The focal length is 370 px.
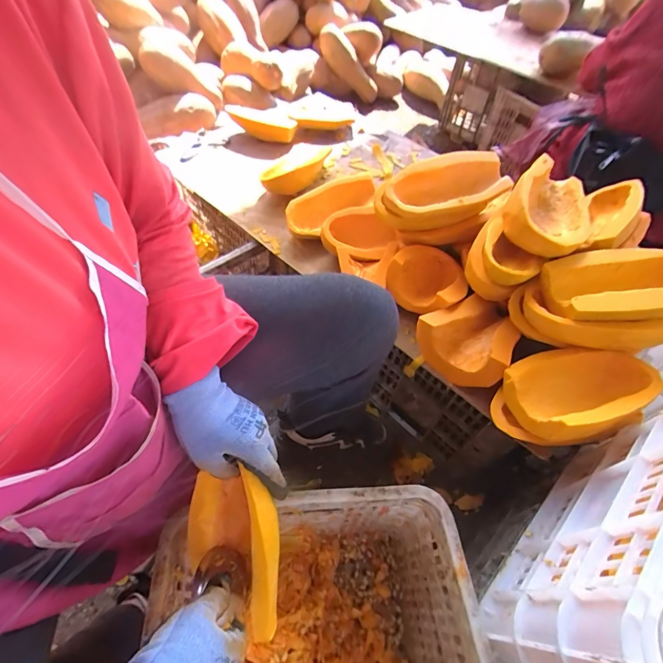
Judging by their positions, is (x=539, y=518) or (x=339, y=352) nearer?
(x=339, y=352)

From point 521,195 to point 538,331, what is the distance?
0.19 meters

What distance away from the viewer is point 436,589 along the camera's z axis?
494mm

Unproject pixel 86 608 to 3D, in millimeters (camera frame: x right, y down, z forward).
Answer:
(-408, 463, 619)

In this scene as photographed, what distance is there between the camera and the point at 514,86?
121.5 centimetres

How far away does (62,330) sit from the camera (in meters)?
0.22

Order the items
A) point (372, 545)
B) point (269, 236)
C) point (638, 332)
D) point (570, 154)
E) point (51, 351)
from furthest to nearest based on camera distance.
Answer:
point (570, 154) > point (269, 236) > point (372, 545) > point (638, 332) > point (51, 351)

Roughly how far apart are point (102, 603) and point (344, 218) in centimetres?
80.7

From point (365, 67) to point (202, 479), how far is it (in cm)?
175.6

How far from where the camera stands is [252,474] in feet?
1.27

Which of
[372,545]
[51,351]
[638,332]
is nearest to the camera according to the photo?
[51,351]

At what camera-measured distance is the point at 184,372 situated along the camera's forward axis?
35.9 centimetres

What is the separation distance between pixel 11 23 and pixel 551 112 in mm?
1433

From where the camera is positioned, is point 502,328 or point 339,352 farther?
point 502,328

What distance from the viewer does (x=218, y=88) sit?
1.25 meters

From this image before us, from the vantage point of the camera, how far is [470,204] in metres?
0.65

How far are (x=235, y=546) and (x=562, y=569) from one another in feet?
1.15

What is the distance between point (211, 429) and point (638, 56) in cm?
119.5

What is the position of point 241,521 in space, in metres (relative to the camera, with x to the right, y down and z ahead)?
(-0.107, 0.227, 0.444)

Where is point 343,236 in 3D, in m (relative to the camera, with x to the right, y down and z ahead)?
(0.024, -0.197, 0.771)

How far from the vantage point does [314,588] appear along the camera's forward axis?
1.979 ft

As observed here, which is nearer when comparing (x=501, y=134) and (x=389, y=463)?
(x=389, y=463)

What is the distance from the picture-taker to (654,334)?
1.529 feet
